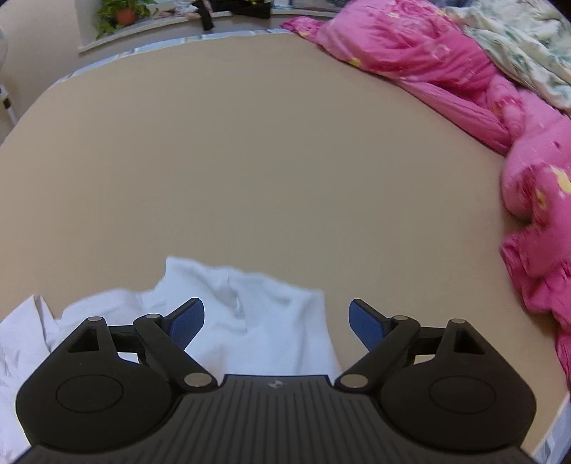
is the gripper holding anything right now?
Nothing clearly gripped
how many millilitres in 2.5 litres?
2.5 litres is 2500 millilitres.
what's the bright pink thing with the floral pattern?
It's a piece of crumpled fabric, maybe a blanket or bedding.
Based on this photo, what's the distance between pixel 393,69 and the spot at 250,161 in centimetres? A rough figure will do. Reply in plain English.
Roughly 57 centimetres.
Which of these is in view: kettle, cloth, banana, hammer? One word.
Cloth
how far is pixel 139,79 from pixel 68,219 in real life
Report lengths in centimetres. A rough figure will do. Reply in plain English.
Around 52 centimetres, point to point.
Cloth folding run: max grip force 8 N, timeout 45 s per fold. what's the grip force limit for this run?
8 N
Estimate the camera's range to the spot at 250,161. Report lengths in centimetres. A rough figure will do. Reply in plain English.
That's 37 centimetres.
